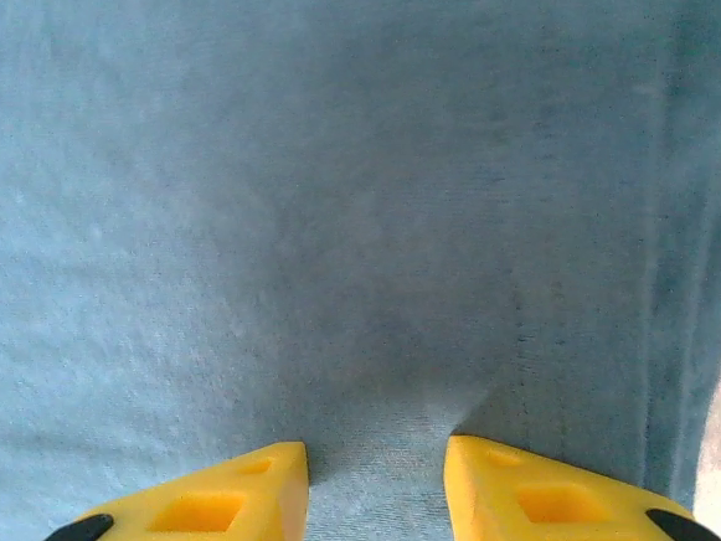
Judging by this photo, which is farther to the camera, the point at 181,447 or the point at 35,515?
the point at 35,515

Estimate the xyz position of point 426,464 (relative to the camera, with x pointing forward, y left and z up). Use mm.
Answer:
(96, -13, -39)

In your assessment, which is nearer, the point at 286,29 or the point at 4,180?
the point at 286,29

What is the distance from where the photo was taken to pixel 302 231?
0.273 ft

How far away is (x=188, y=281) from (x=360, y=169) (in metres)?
0.040

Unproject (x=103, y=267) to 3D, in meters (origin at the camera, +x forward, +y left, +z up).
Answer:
(0.095, 0.050, 0.001)

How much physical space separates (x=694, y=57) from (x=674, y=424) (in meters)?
0.059

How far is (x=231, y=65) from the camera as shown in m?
0.076

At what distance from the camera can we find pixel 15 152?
90mm

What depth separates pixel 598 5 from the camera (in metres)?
0.063

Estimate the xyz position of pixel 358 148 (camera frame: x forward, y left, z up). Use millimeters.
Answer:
(76, 0, 19)

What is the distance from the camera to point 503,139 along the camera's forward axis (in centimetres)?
7.1

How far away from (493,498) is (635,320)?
37 millimetres

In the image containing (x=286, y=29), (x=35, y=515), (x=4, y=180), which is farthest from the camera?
(x=35, y=515)

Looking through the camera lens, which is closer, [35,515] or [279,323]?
[279,323]

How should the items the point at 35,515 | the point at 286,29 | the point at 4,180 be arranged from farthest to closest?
the point at 35,515 > the point at 4,180 > the point at 286,29

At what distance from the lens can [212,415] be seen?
0.338 feet

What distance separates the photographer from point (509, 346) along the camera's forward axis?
8.3 cm

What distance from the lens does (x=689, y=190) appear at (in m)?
0.068

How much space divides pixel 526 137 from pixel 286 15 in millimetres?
39

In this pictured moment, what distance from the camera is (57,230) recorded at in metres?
0.094

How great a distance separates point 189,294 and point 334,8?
0.056 metres

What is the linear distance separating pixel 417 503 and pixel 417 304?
0.046 metres
